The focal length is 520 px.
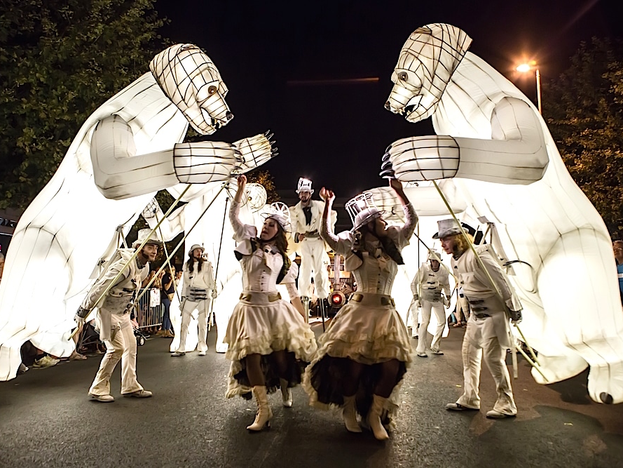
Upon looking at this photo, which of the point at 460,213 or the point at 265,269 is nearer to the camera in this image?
the point at 265,269

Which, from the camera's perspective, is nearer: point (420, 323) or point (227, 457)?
point (227, 457)

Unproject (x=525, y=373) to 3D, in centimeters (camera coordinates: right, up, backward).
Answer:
(246, -160, -600)

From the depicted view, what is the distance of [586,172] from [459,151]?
10.0 meters

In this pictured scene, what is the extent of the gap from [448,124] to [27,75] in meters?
6.13

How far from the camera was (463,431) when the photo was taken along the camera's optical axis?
3.65 m

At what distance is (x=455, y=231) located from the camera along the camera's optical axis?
170 inches

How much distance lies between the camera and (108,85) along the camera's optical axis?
8596mm

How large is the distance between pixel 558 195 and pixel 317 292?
4.01 metres

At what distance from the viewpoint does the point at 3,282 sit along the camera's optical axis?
11.4ft

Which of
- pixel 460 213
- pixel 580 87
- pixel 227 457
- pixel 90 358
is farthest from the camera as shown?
pixel 580 87

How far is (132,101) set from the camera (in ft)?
12.3

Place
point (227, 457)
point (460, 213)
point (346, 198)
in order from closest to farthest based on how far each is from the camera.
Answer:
point (227, 457)
point (460, 213)
point (346, 198)

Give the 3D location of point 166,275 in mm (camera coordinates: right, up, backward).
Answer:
(-3039, -866, -10903)

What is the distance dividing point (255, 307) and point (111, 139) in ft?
5.07

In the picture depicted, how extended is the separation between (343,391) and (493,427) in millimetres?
1139

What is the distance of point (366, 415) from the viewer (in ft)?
11.8

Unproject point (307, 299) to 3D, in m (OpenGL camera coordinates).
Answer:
(-0.05, -0.89, -7.05)

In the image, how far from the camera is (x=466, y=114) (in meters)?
3.66

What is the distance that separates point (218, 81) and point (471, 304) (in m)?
2.58

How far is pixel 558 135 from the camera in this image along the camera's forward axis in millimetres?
13204

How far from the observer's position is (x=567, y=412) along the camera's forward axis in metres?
4.25

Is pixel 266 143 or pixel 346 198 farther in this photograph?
pixel 346 198
